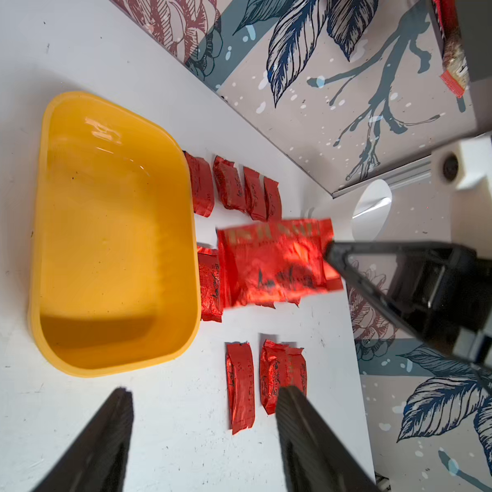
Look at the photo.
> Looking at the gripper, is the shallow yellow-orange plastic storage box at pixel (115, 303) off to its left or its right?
left
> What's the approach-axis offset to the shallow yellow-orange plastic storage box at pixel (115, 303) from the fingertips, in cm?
17.6 centimetres
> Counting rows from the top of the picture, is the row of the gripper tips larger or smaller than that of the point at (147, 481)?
smaller
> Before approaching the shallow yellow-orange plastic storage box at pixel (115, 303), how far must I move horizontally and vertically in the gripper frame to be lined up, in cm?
left by 10.0 centimetres, then down by 10.4 centimetres
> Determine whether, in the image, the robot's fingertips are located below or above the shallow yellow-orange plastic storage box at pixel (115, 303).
below
